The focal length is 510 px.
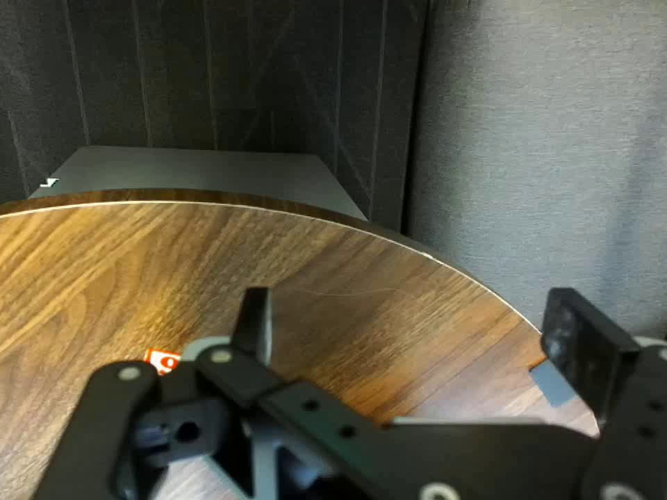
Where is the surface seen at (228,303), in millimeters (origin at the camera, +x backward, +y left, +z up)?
(-308, 64, -33)

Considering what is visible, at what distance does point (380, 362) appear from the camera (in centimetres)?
35.1

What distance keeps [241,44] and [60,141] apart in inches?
18.89

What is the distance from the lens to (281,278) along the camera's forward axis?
308 millimetres

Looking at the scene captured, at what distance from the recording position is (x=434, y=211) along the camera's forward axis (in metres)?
1.01

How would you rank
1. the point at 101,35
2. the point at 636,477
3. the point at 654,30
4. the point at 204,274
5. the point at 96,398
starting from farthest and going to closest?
the point at 101,35 > the point at 654,30 > the point at 204,274 > the point at 96,398 > the point at 636,477

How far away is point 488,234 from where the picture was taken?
37.61 inches

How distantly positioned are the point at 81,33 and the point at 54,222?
102.2 cm

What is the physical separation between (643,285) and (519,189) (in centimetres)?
37.5

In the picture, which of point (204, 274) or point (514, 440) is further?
point (204, 274)

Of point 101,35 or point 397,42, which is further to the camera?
point 397,42

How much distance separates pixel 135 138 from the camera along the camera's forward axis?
1185 millimetres

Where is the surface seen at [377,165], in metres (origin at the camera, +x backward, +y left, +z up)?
(-1.303, -0.111, 0.215)

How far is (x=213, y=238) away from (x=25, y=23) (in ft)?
3.58

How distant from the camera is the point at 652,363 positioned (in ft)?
0.38

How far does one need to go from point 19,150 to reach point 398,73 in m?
0.91

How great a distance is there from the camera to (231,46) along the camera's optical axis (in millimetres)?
1142

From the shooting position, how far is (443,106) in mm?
926

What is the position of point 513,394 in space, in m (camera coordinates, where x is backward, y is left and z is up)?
(-0.389, -0.134, -0.109)

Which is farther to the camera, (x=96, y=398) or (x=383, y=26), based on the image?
(x=383, y=26)

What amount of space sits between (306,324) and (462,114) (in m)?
0.69

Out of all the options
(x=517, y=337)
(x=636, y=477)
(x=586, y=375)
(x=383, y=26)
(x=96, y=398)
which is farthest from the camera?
(x=383, y=26)

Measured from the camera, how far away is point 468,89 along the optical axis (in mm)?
878
